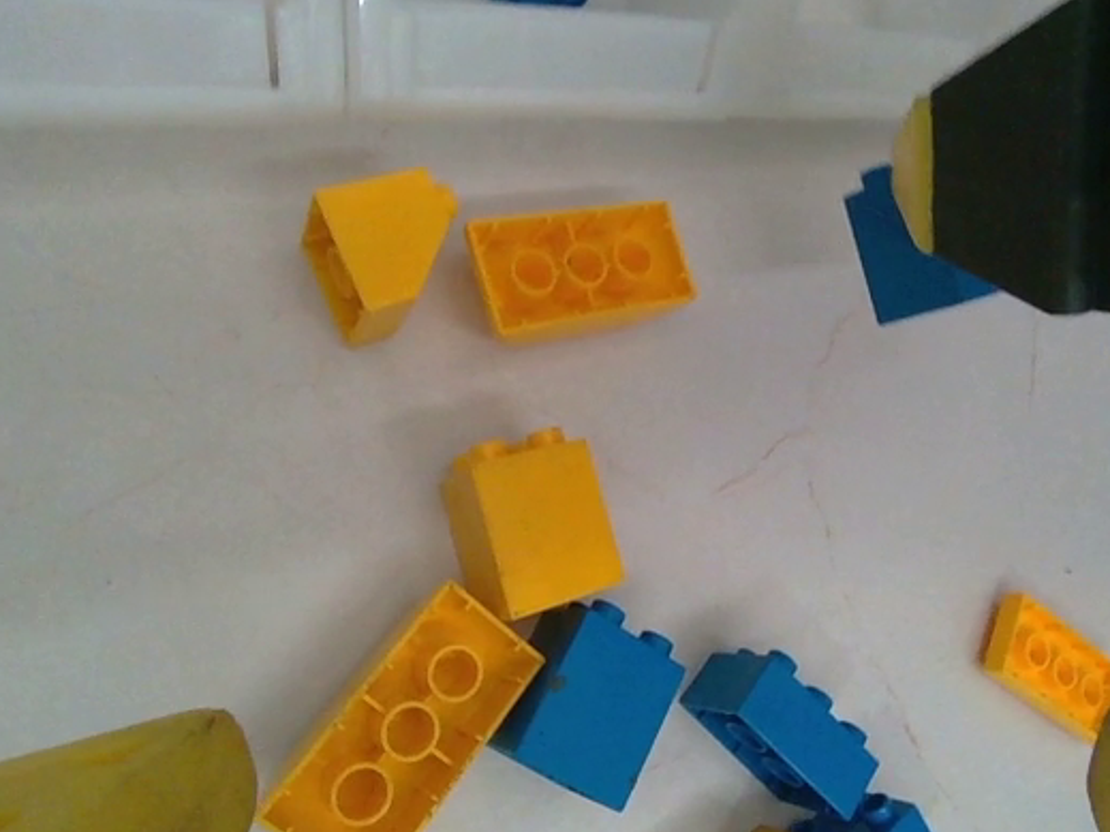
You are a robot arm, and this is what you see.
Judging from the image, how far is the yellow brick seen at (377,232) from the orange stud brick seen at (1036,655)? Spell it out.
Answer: Two hundred sixty-seven millimetres.
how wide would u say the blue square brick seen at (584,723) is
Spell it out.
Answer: Thirty-three millimetres.
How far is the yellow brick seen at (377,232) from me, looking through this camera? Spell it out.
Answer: Two hundred one millimetres.
